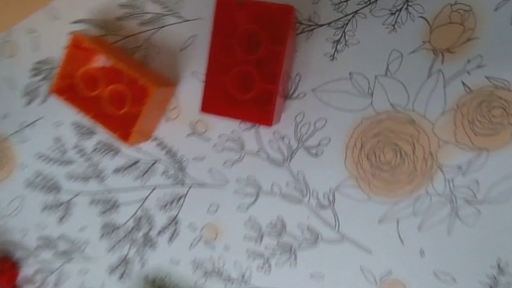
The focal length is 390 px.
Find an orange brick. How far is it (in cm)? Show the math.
Location: (107, 84)
Opposite edges: (64, 59), (160, 118)
Size in pixels = √((160 − 64)² + (118 − 59)²) = 113 px
Actual size ≈ 5.1 cm
Distance from the camera = focal length × actual size ÷ size in pixels = 390 × 5.1 ÷ 113 = 17.6 cm
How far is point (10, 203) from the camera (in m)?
0.23
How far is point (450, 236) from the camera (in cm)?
17.1
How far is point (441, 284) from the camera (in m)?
0.18
